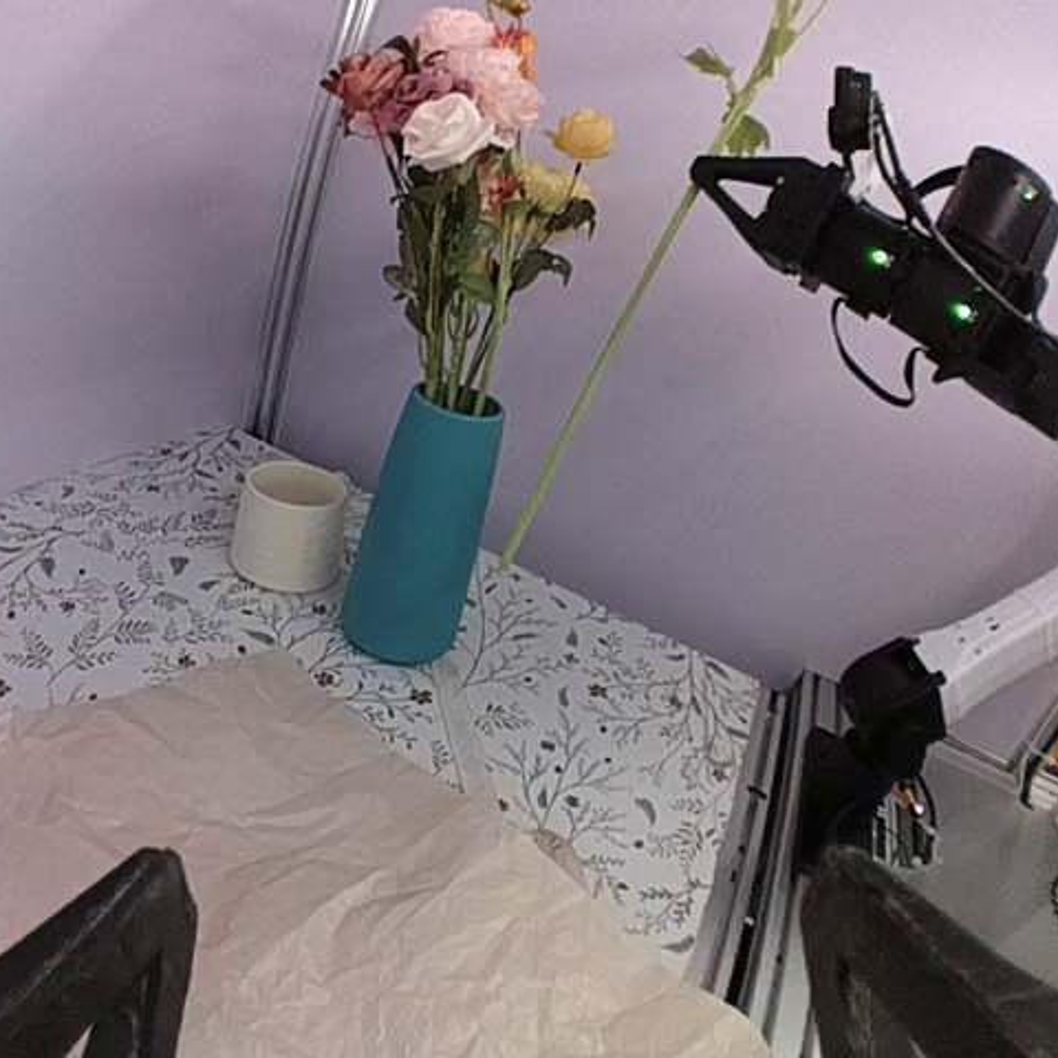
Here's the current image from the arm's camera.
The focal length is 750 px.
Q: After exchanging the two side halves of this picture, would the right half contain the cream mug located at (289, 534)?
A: yes
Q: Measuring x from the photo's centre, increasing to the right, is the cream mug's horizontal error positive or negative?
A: negative
